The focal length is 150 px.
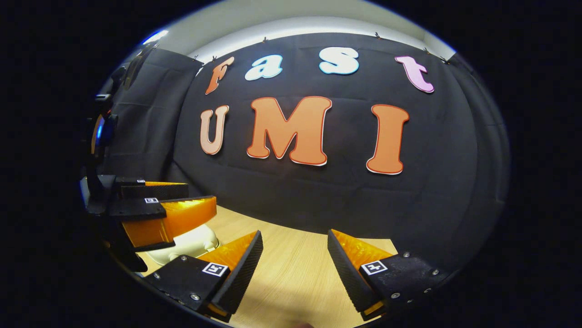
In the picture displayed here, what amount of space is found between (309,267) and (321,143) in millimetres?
496

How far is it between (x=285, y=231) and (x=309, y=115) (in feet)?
1.880

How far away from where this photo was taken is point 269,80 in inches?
21.75

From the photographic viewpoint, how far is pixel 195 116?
763 mm

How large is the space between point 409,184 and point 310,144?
0.426m

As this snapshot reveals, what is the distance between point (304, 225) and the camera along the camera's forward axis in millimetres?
618

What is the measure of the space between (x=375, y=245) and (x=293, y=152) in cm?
57.9

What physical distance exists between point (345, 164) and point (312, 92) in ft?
1.110

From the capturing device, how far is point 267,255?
0.439 meters

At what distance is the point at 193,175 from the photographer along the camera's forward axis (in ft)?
2.719

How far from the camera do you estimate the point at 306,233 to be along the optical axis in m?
0.616

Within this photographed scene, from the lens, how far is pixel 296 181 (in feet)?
1.901

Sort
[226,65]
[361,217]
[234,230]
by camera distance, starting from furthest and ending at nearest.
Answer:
[226,65]
[234,230]
[361,217]

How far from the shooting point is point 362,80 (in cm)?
41.6

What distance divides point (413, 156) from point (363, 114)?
26.0 cm

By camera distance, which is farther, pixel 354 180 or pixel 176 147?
pixel 176 147

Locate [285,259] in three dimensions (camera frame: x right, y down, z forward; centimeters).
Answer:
(-2.7, 36.6, 41.9)

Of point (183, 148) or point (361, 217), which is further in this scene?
point (183, 148)

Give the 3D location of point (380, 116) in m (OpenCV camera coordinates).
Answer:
(0.311, -0.207, 0.422)

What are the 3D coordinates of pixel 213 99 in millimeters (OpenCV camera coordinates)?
(-479, -468, 690)

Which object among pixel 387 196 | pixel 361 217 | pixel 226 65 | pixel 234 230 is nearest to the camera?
pixel 387 196

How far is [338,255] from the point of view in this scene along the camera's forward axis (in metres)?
0.098
